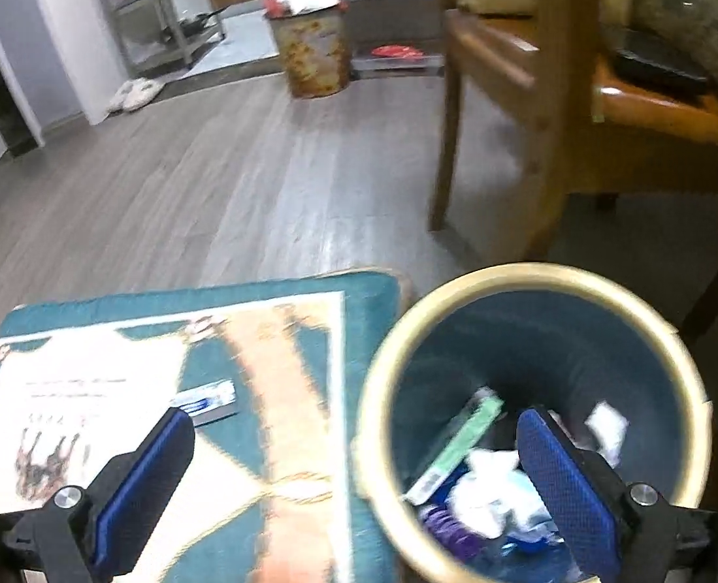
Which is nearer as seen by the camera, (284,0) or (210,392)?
(210,392)

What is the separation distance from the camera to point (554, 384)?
1.214 ft

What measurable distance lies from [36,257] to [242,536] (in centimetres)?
109.4

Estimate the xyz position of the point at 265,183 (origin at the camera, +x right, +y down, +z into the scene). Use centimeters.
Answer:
(-21.4, -24.9, 88.6)

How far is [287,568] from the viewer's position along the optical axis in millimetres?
217

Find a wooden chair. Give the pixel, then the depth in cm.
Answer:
(557, 72), 19.6 cm

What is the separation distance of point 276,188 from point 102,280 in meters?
0.447

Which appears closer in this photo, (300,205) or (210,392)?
(210,392)

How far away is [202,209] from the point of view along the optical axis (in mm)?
861

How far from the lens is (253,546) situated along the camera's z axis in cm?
22.9

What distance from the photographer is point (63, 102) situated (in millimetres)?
1359

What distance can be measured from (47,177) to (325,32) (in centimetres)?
122.2

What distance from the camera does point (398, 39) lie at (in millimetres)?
1193

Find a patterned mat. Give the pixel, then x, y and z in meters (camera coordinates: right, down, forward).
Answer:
(257,463), at (-0.075, 0.126, 0.268)

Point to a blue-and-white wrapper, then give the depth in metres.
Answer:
(206, 399), 0.294 metres

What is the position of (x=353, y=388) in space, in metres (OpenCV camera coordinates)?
(-0.004, 0.072, 0.294)

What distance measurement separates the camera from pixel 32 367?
34.5cm

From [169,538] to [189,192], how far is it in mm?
850

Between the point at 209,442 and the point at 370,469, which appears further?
the point at 209,442

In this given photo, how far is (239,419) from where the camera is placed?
0.957ft
